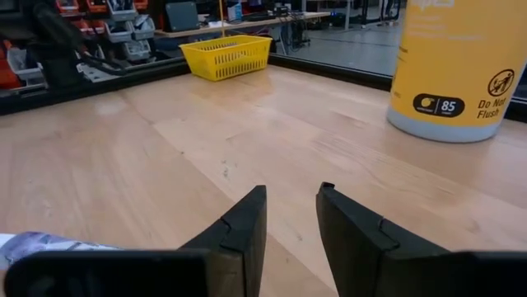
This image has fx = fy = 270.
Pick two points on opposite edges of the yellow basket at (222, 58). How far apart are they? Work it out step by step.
Actual size: about 15.9 cm
Edge pixels: (188, 64), (269, 50)
Size in pixels = sqrt((269 - 188)^2 + (64 - 50)^2) = 82 px
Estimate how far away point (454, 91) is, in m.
0.234
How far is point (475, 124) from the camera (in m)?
0.243
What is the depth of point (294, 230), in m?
0.175
